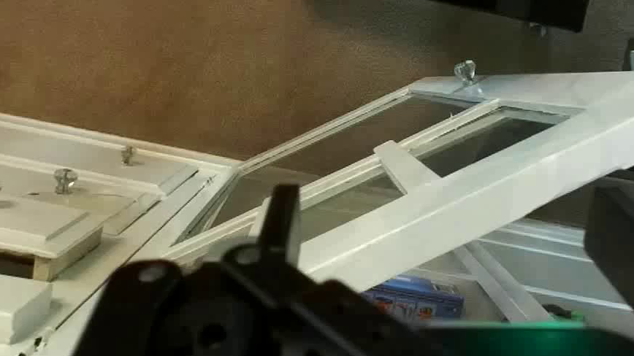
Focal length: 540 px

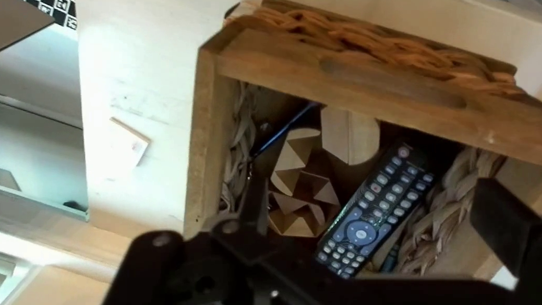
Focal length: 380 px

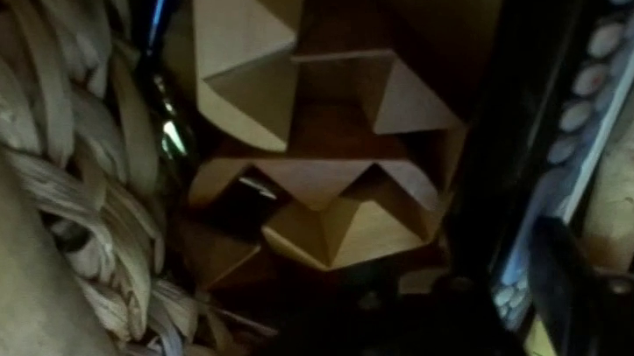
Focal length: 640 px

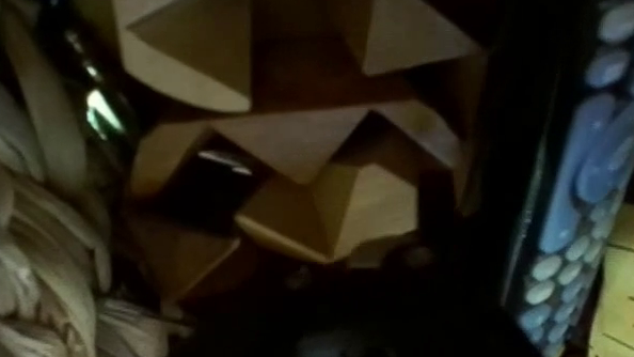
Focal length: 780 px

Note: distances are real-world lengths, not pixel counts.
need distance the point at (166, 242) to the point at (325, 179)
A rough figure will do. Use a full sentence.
Measured in 3D, the distance from the point at (166, 242) to the point at (325, 179) is 4 centimetres.

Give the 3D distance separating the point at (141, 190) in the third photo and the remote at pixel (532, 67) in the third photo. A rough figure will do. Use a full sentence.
distance from the point at (141, 190) in the third photo to the remote at pixel (532, 67) in the third photo is roughly 11 centimetres

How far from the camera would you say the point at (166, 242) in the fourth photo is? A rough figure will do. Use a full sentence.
Relative to the camera, the point at (166, 242) in the fourth photo sits at a depth of 18 centimetres.

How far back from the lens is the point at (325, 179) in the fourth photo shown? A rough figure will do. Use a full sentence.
The camera is separated from the point at (325, 179) in the fourth photo shown by 18 centimetres.

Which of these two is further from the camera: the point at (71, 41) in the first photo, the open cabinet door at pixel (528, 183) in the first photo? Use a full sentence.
Measured from the camera, the farther of the point at (71, 41) in the first photo and the open cabinet door at pixel (528, 183) in the first photo is the point at (71, 41) in the first photo.

